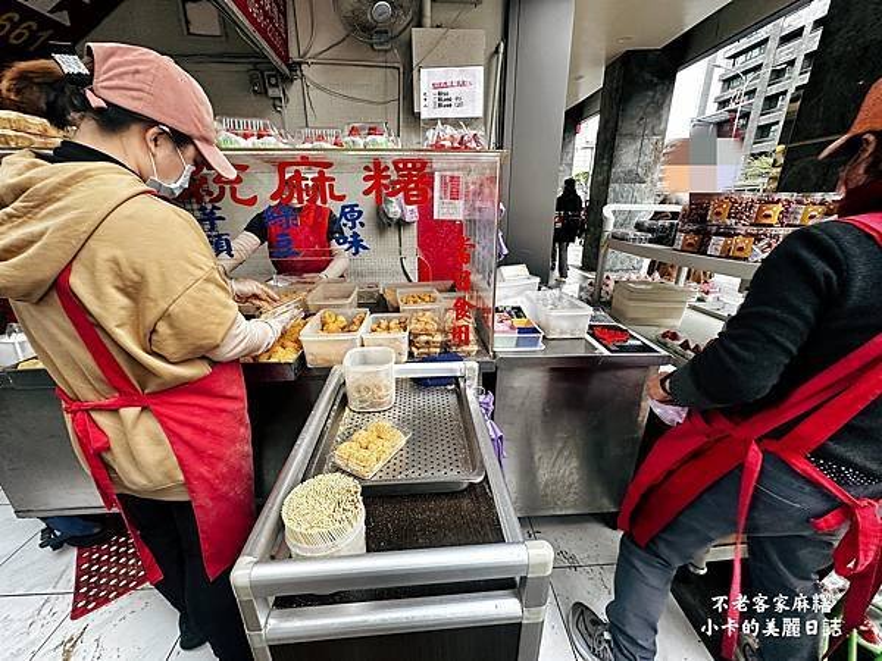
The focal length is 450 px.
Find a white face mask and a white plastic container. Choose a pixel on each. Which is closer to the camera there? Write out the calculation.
White face mask: pixel (175, 184), depth ≈ 85.8 cm
White plastic container: pixel (650, 303), depth ≈ 188.4 cm
Depths: 85.8 < 188.4
Answer: white face mask
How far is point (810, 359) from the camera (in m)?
0.774
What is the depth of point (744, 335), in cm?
77.3
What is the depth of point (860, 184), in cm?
75.4
